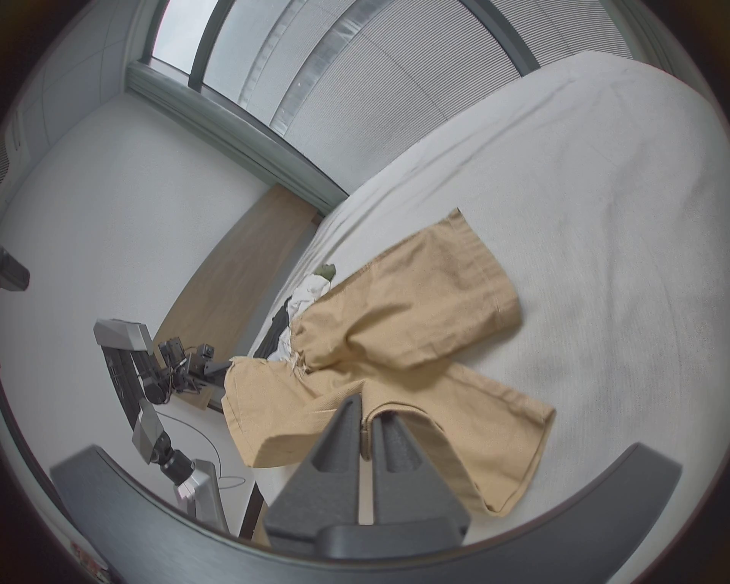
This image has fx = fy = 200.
| point (284, 195) depth (from camera) | 51.3 in. |
| point (509, 250) depth from viewpoint | 7.7 in. |
| point (199, 284) compared to point (256, 275), nearer | Point (199, 284). |
| point (218, 254) distance from viewpoint | 37.8 in. |
| point (426, 387) z distance from camera | 7.6 in. |
| distance from camera to point (290, 175) | 47.0 in. |
